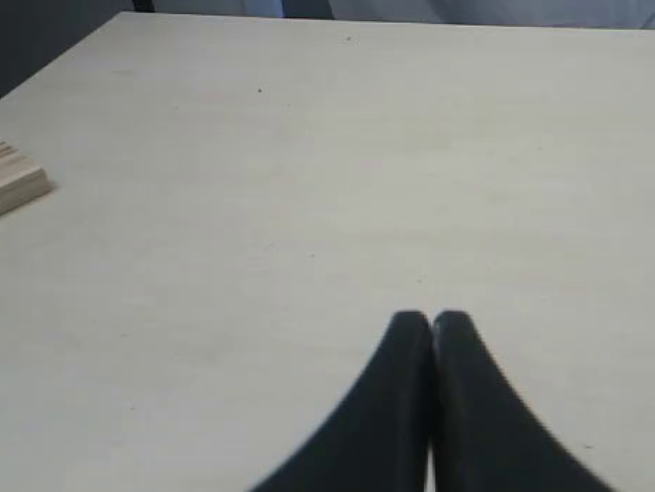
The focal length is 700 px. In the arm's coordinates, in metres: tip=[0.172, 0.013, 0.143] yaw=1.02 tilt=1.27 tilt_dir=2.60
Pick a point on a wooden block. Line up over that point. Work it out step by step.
Wooden block: at (4, 183)
Where the gripper would land: below the picture
Error right in the picture ≈ -0.259 m
Error up in the picture ≈ 0.257 m
Picture right, in the arm's axes = (cos(yaw), sin(yaw)) = (cos(1.02), sin(1.02)) = (0.523, 0.852)
Picture up, in the arm's axes = (-sin(yaw), cos(yaw)) = (-0.852, 0.523)
Move = error right · picture right + error up · picture up = -0.259 · (0.523, 0.852) + 0.257 · (-0.852, 0.523) = (-0.354, -0.086) m
New position = tip + move = (0.172, 0.013) + (-0.354, -0.086) = (-0.182, -0.073) m
Length of the move = √((-0.354)² + (-0.086)²) = 0.364 m
Lined up already (within 0.02 m)? 0.364 ≥ 0.02, so no
